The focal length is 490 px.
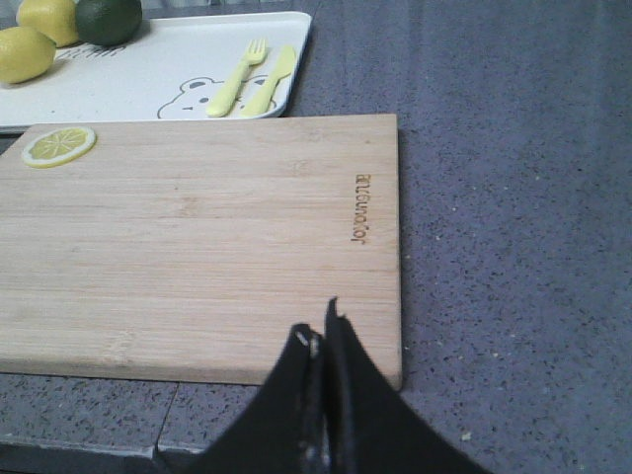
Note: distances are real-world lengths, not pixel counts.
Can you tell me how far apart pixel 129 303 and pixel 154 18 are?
559 millimetres

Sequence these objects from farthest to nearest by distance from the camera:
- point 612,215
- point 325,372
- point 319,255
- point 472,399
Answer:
1. point 612,215
2. point 319,255
3. point 472,399
4. point 325,372

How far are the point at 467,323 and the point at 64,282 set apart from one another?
0.766ft

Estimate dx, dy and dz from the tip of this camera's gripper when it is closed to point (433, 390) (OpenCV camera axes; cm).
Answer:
(5.5, 4.7, 11.8)

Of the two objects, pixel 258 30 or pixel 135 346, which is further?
pixel 258 30

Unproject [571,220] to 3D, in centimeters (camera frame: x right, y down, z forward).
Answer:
(16.4, -0.3, 31.1)

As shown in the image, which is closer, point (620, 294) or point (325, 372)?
point (325, 372)

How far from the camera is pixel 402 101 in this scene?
0.449 meters

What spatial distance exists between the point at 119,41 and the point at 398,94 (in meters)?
0.371

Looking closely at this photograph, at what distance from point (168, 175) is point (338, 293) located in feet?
0.578

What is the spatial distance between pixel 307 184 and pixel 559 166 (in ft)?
0.598

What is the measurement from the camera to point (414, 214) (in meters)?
0.331

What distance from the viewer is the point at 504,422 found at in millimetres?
220

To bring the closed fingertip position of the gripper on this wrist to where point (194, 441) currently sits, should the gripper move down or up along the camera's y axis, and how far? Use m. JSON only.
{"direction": "down", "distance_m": 0.069}

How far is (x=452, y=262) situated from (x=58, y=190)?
288 millimetres

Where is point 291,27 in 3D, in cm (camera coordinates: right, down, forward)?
(-2.6, -24.5, 60.5)

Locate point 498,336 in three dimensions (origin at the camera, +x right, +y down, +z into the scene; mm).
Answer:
(96, 57, 254)

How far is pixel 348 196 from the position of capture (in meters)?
0.326

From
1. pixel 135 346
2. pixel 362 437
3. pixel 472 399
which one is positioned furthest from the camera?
pixel 135 346

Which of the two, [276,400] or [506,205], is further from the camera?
[506,205]

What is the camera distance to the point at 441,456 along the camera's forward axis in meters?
0.063

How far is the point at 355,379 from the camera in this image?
0.085m

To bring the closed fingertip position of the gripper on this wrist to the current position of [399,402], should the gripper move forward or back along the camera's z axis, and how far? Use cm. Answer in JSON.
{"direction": "back", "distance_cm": 3.8}

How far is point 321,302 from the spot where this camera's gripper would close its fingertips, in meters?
0.145

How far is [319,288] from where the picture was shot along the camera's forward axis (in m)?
0.268

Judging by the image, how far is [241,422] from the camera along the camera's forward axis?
7.4 cm

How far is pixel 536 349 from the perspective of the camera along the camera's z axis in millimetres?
246
